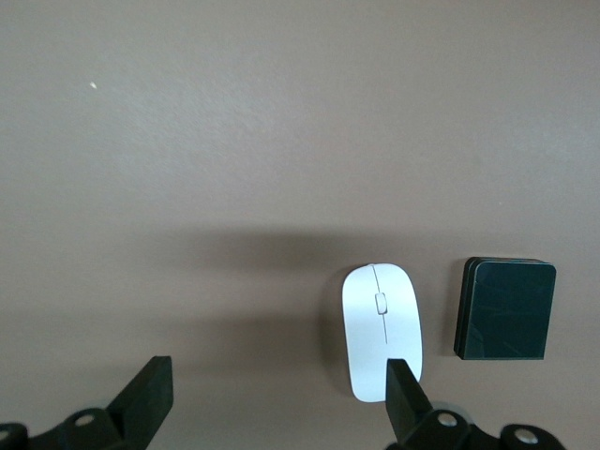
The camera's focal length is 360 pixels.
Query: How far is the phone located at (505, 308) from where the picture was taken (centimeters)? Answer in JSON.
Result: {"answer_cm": 29.6}
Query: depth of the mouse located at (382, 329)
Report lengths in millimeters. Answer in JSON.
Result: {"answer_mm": 276}
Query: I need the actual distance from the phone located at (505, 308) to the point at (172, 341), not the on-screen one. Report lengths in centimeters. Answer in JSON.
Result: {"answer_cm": 26.7}
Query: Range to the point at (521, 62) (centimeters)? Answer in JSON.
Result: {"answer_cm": 28.0}
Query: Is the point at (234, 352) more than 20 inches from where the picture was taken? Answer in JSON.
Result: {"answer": false}
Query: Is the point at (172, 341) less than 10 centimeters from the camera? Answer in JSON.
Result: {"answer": false}
